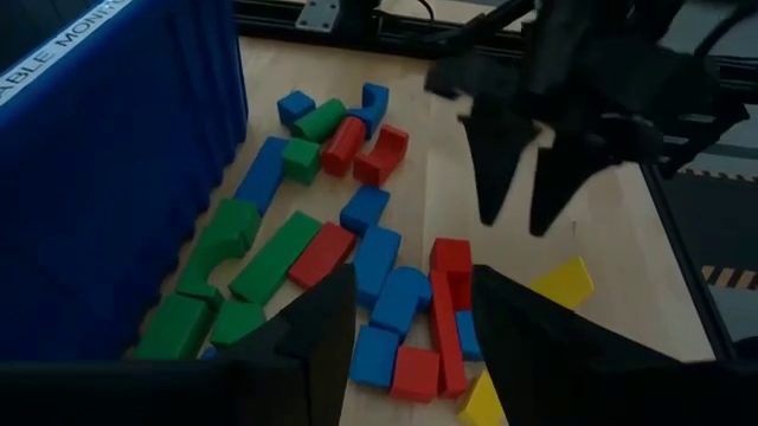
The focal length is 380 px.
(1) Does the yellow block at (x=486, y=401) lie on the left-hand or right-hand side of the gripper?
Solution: The answer is right.
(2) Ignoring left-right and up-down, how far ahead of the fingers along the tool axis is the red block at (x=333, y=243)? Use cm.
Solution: Around 20.6 centimeters to go.
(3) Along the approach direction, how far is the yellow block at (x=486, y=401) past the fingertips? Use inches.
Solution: The yellow block at (x=486, y=401) is 4.2 inches ahead.
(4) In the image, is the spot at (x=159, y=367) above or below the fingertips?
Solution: The spot at (x=159, y=367) appears below the fingertips in the image.
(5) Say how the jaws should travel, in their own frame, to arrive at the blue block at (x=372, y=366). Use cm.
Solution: It's 1.7 centimeters left, 13.5 centimeters down and 11.9 centimeters forward.
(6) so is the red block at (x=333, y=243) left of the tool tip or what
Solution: yes
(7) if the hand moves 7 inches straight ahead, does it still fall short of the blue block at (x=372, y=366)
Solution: no
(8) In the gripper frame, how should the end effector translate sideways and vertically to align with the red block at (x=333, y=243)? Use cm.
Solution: To center the red block at (x=333, y=243) on the tool axis, the gripper moves 5.3 centimeters left and 7.9 centimeters down.
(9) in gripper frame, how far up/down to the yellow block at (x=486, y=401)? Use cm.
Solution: It's 15.5 centimeters down.
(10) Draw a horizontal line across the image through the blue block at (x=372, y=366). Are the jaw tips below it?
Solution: No.
